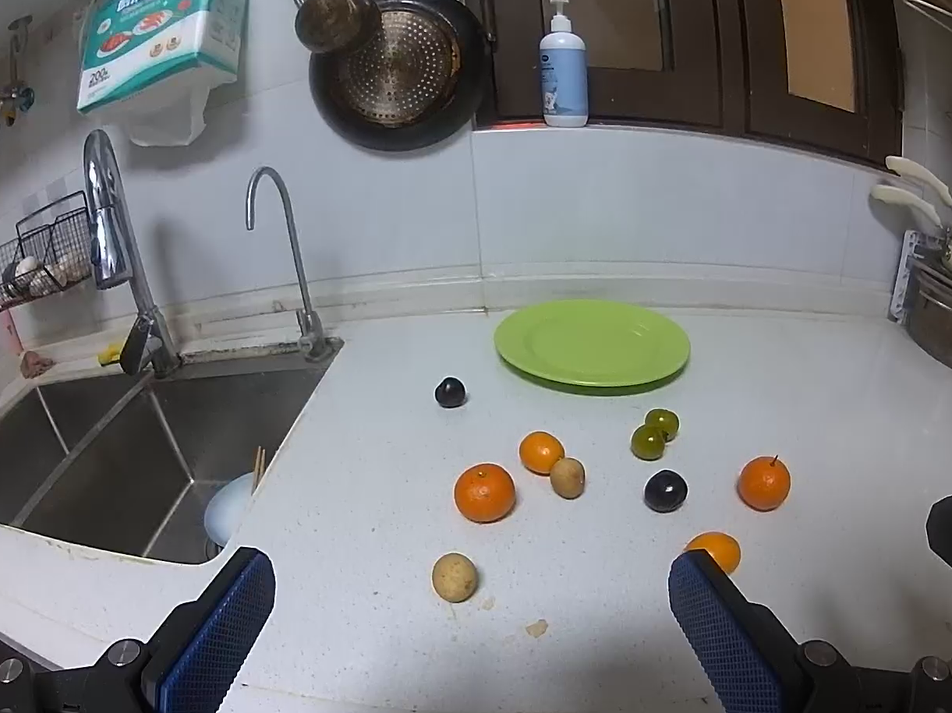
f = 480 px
the green plate camera range ... 0.538 m.
the small dark fruit at (665,493) z-depth ... 0.306 m.
sensor-to-orange fruit at (483,490) distance ... 0.313 m.
breadth of the orange fruit at (483,490) ... 0.041 m.
